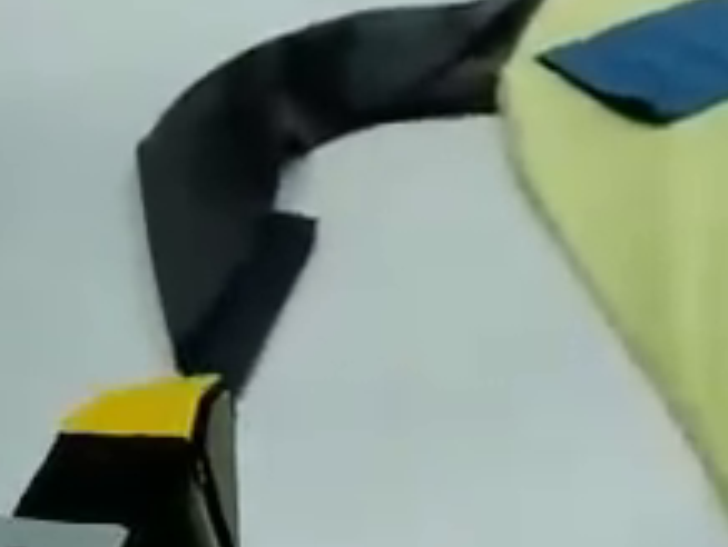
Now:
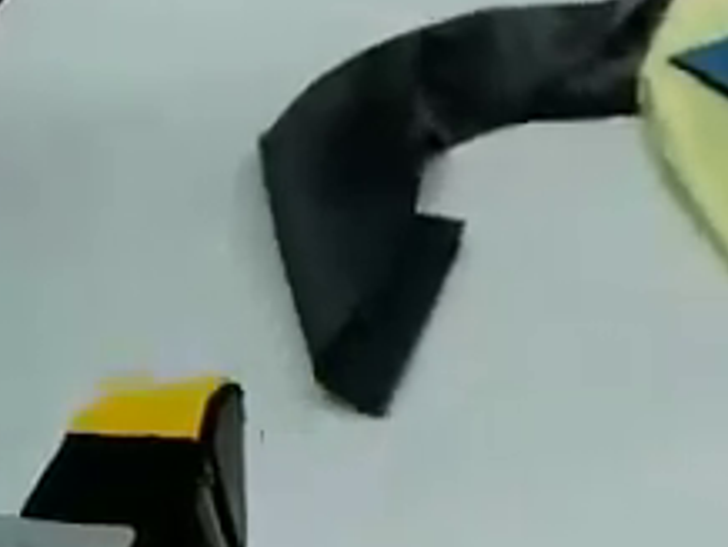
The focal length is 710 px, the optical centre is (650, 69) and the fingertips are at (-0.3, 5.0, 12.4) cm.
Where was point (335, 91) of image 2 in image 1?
[205, 98]
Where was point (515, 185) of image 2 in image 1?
[372, 184]
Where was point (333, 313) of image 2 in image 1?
[193, 313]
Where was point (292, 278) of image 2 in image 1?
[160, 280]
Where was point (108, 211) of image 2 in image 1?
[8, 219]
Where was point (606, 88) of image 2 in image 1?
[467, 87]
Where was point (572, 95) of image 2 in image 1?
[434, 94]
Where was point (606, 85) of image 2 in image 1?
[467, 84]
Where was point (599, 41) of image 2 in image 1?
[464, 41]
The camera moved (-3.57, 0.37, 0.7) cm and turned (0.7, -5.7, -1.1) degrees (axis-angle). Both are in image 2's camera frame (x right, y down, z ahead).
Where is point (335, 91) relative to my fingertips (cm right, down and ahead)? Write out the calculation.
Same point in image 1: (205, 98)
Lens distortion: too large to triangulate
Depth: about 28.7 cm
Right of the camera: about -13.7 cm
Down from the camera: about 0.9 cm
Offset = (right, down, depth) - fingertips = (-13.7, 0.9, 28.7) - (-0.3, 5.0, 12.4) = (-13.4, -4.1, 16.3) cm
If I closed now, would that point be between the fingertips? no
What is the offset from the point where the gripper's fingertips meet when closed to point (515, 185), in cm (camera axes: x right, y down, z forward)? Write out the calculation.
Same point in image 1: (372, 184)
Lens distortion: too large to triangulate
Depth: about 29.4 cm
Right of the camera = (x - centre x) * depth / focal length = (515 - 650) * 29.4 / 710 = -5.6 cm
Down from the camera = (y - centre y) * depth / focal length = (185 - 69) * 29.4 / 710 = 4.8 cm
Offset = (right, down, depth) - fingertips = (-5.6, 4.8, 29.4) - (-0.3, 5.0, 12.4) = (-5.3, -0.2, 17.0) cm
If I closed now, would that point be between the fingertips? no
